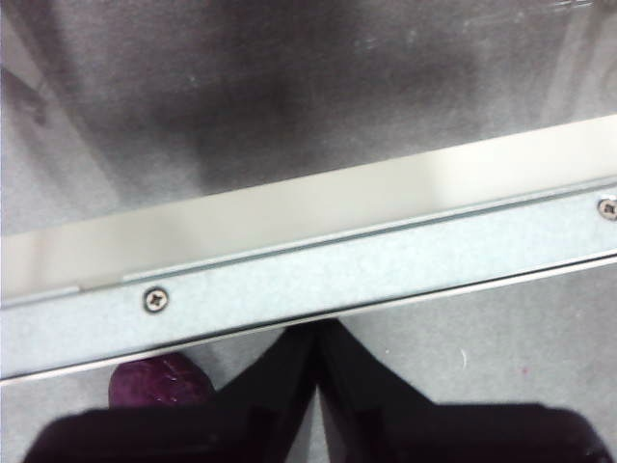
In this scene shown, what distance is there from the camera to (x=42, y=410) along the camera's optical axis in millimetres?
244

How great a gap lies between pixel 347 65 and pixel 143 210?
127 millimetres

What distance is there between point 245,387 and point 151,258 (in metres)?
0.070

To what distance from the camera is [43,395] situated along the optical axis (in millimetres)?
243

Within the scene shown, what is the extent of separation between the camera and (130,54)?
215 millimetres

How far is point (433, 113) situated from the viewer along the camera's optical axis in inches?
8.76

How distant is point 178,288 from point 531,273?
92 mm

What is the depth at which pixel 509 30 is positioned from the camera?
217 millimetres

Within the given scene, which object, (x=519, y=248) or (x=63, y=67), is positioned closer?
(x=519, y=248)

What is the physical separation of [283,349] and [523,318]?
0.187 metres

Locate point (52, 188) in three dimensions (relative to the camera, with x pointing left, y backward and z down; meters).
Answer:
(0.135, -0.225, -0.022)

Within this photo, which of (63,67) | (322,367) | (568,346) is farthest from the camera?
(568,346)

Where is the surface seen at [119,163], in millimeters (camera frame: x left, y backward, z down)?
(100, -223, -35)

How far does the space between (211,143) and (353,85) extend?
0.253 ft

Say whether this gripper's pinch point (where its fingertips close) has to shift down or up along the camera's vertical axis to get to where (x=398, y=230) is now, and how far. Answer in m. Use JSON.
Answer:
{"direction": "up", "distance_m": 0.030}

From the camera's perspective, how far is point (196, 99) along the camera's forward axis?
219 mm

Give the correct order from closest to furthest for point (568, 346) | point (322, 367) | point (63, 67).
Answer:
point (322, 367), point (63, 67), point (568, 346)

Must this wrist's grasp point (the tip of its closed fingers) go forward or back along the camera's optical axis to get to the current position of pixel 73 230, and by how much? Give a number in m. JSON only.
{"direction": "forward", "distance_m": 0.024}

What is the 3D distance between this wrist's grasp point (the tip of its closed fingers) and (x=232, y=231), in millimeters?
46

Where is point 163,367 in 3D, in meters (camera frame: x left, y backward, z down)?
(0.072, -0.208, 0.064)

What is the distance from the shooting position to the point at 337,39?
8.51 inches

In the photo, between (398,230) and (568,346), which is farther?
(568,346)

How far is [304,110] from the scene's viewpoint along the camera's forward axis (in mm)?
221

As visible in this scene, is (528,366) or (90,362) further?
(528,366)

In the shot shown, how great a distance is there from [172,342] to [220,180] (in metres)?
0.127

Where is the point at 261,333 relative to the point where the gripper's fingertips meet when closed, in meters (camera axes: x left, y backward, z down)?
(0.030, -0.110, 0.024)

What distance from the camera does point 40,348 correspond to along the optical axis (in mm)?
115
